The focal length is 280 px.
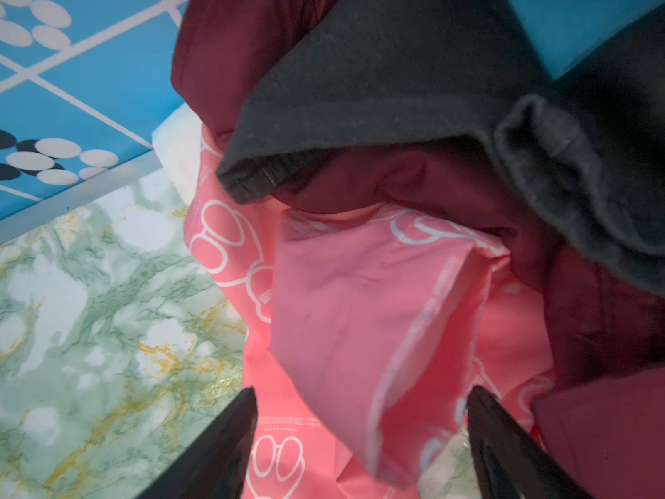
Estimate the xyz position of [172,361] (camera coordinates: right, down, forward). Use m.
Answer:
(-0.121, 0.080, 0.229)

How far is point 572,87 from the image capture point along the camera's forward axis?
82 mm

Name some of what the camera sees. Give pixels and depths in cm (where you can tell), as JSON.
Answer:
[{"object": "maroon garment", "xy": [415, 181], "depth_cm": 11.2}, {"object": "cloth", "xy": [350, 302]}, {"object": "dark grey garment", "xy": [371, 86], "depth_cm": 10.3}]

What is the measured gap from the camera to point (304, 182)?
0.487 feet

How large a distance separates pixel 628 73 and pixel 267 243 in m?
0.153

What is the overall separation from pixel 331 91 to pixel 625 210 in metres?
0.101

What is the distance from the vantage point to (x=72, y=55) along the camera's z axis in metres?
0.181

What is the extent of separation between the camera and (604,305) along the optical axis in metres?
0.079

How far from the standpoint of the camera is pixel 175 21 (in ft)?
0.586

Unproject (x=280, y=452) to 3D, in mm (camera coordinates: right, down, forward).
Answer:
(-35, 133, 203)

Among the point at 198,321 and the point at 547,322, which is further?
the point at 198,321

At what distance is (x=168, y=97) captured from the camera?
0.742ft

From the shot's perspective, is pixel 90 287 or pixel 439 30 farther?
pixel 90 287

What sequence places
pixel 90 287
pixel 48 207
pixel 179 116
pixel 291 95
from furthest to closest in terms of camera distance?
1. pixel 48 207
2. pixel 90 287
3. pixel 179 116
4. pixel 291 95

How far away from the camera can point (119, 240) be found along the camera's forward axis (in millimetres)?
244

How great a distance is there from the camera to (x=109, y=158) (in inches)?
10.45

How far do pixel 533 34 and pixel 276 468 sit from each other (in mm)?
260

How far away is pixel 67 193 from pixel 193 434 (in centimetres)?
23.0
